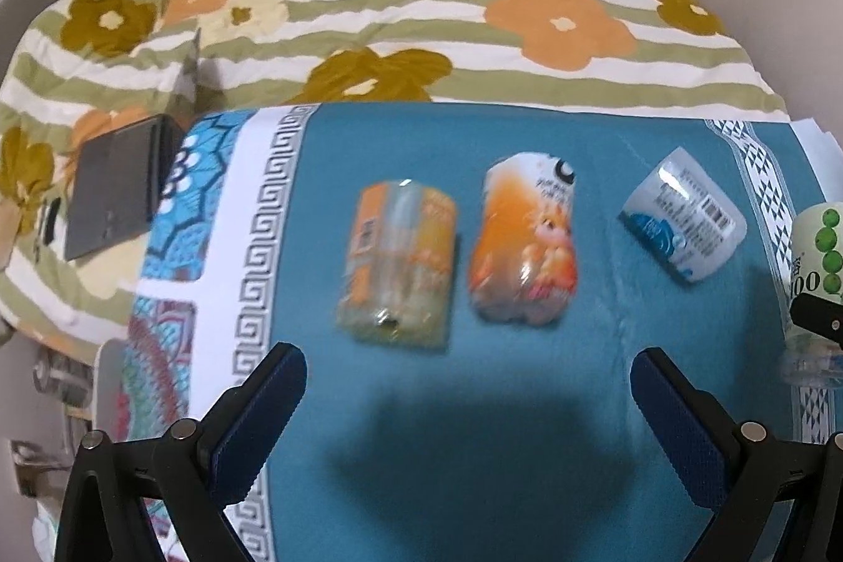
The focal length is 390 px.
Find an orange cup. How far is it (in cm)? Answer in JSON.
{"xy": [527, 255], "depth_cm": 19.0}
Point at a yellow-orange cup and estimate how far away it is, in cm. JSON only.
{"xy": [399, 274], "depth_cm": 18.4}
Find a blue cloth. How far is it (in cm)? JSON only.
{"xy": [536, 511], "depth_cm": 18.6}
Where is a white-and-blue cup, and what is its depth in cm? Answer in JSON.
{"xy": [683, 218], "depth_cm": 21.6}
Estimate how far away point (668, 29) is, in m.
0.682
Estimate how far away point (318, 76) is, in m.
0.566
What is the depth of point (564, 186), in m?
0.218
